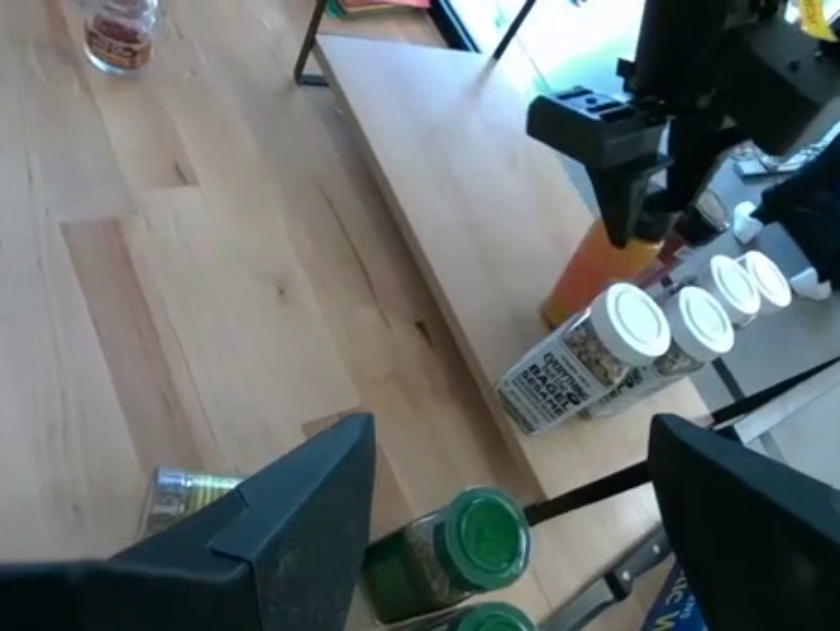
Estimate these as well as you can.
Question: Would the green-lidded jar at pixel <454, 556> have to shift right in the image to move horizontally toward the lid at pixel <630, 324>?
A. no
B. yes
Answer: B

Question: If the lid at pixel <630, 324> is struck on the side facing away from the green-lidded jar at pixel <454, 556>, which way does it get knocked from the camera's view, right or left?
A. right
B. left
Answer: B

